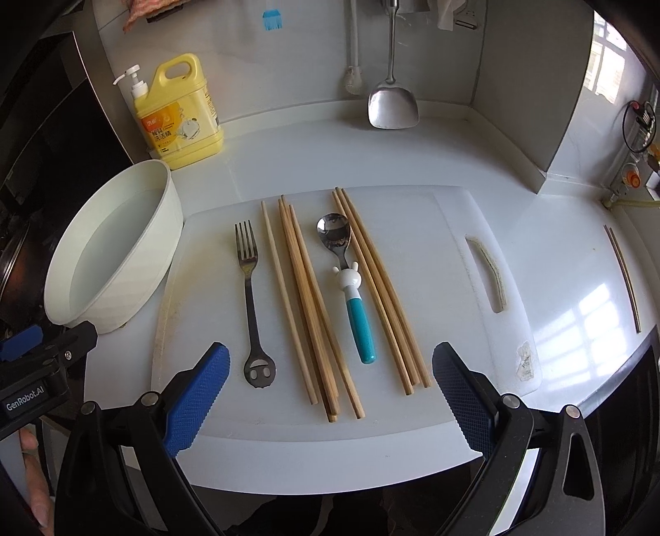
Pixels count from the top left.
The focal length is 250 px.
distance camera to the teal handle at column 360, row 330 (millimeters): 191
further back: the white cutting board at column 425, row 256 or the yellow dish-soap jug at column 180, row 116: yellow dish-soap jug
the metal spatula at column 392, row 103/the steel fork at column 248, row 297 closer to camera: steel fork
